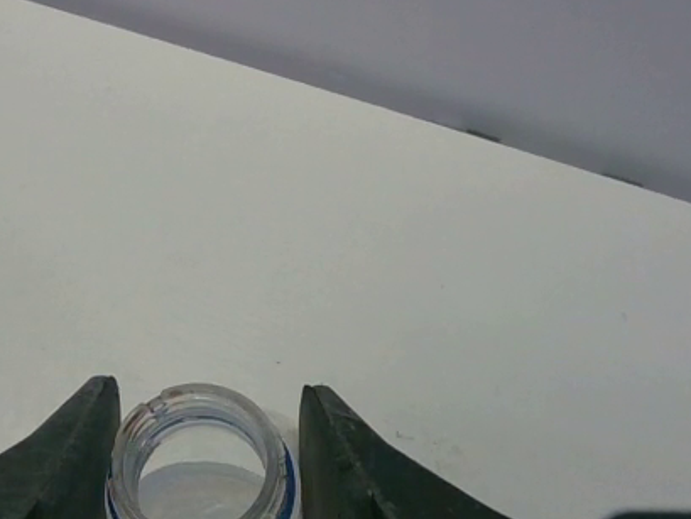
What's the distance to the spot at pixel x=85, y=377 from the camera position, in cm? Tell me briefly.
Around 38.2 cm.
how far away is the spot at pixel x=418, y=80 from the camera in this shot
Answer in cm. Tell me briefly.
Roughly 47.7 cm.
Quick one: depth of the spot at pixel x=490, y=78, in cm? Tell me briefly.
45.7 cm or so.
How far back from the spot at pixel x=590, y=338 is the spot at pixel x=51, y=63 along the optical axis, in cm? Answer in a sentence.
The gap is 7.2 cm.
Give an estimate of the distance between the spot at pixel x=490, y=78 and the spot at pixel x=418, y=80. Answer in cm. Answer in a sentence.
My estimate is 4.5 cm.
